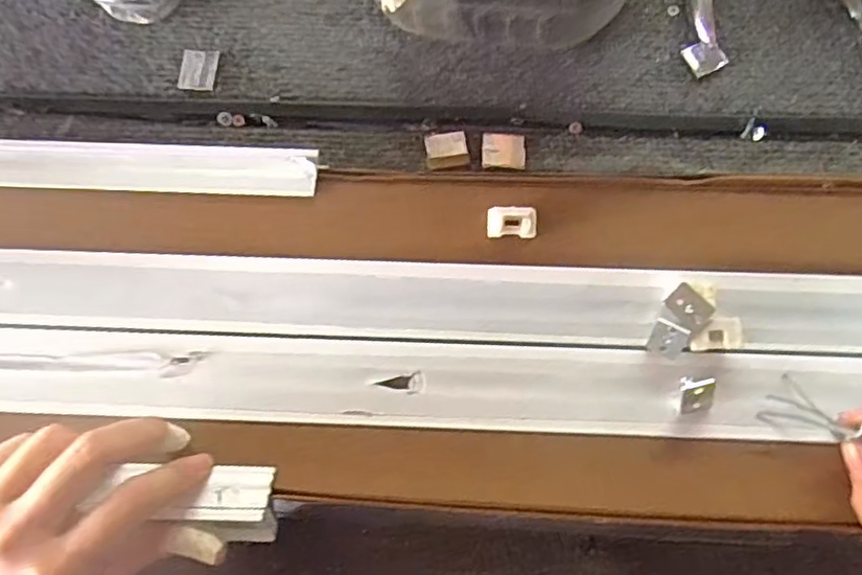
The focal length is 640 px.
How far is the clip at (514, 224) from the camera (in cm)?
32.6
